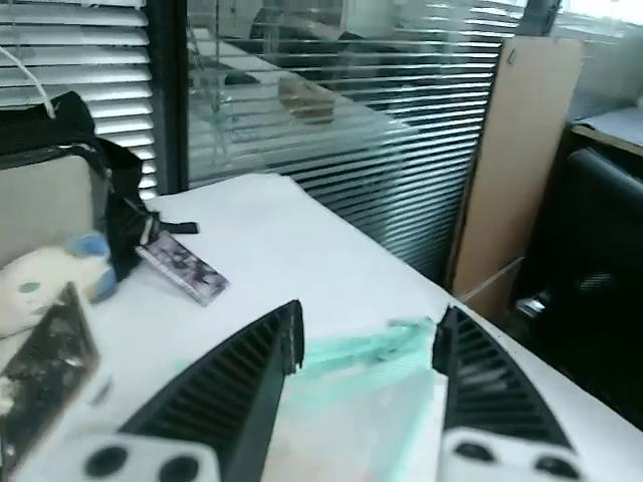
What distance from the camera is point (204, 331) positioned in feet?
1.593

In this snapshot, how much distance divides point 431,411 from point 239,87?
60.3 centimetres

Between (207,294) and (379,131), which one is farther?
(379,131)

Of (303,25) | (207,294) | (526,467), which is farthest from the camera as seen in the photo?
(303,25)

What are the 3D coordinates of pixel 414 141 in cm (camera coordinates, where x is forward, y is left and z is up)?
(117.0, -21.1, 25.9)

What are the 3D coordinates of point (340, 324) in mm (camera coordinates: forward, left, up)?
(519, -9, -96)

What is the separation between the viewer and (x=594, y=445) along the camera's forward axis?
42.0 centimetres

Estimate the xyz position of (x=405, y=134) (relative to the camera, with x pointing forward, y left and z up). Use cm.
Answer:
(113.5, -18.2, 26.9)

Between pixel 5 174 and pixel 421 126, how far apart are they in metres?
0.957

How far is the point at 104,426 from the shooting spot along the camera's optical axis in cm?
38.0

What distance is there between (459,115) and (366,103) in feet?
1.240

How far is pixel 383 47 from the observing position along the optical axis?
95.8 centimetres

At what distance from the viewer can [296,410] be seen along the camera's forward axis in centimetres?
41.8

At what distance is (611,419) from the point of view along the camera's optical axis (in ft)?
1.468

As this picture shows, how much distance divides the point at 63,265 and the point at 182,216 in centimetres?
24.1

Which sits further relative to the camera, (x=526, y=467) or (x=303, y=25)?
(x=303, y=25)

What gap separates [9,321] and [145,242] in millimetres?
155

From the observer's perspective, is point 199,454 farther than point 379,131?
No

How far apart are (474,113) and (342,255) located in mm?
859

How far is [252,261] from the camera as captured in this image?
60.4 cm

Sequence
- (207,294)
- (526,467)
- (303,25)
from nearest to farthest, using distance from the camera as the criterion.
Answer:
(526,467) → (207,294) → (303,25)

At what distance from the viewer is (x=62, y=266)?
0.448 meters

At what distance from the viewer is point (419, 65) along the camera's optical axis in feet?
3.478
